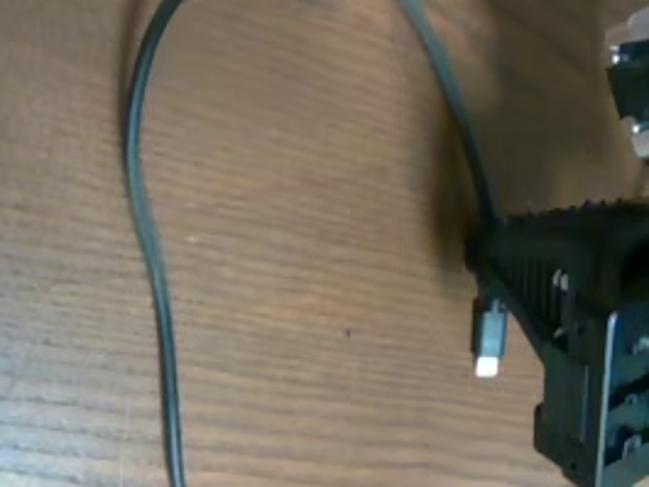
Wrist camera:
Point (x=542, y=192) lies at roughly 33.4 cm from the camera.
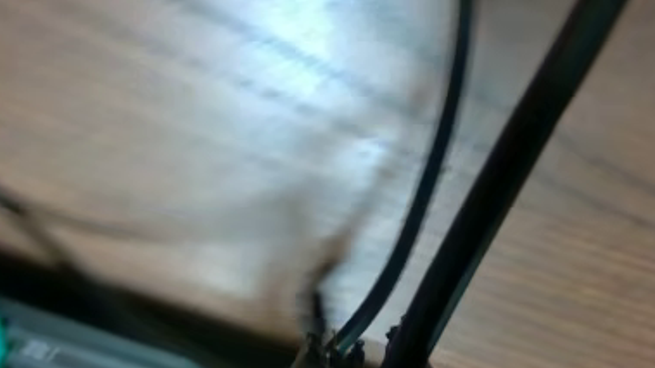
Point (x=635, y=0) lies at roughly 12.3 cm from the camera.
